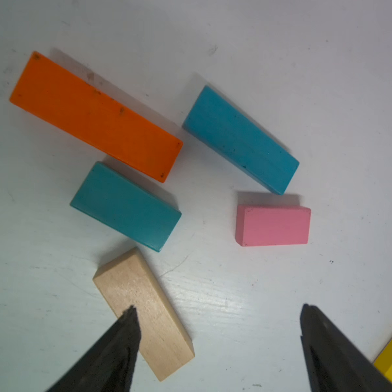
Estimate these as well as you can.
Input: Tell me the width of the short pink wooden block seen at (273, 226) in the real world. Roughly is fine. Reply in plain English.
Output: Around 31 millimeters, I'd say.
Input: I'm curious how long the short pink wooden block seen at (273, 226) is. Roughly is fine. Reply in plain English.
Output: About 61 millimeters, I think.
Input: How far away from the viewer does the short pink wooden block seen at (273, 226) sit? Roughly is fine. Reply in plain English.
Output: The short pink wooden block seen at (273, 226) sits about 171 millimeters away.
